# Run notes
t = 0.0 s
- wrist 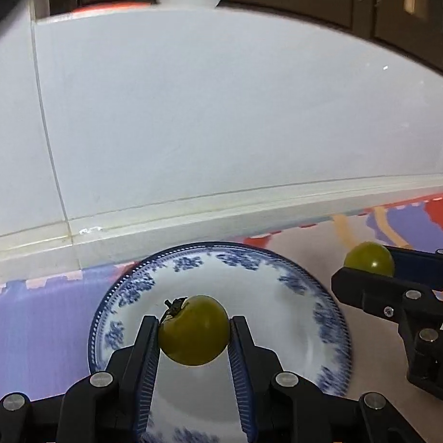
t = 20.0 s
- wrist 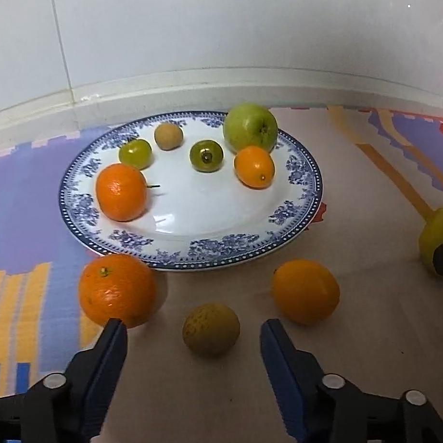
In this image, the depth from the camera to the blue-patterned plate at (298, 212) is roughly 20 cm.
